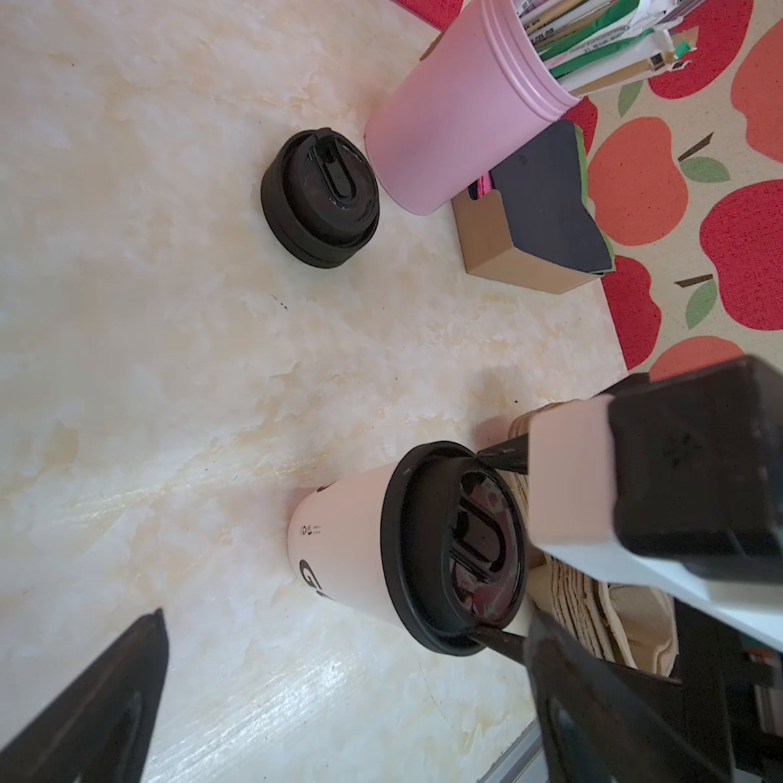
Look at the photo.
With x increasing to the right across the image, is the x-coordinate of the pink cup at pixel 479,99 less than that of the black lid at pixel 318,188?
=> No.
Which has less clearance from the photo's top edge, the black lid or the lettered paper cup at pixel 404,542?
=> The black lid.
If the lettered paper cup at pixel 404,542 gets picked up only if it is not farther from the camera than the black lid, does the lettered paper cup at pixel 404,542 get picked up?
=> Yes.
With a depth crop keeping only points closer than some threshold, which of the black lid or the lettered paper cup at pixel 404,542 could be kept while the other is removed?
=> The lettered paper cup.
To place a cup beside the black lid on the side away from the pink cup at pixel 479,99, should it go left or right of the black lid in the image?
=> Left.
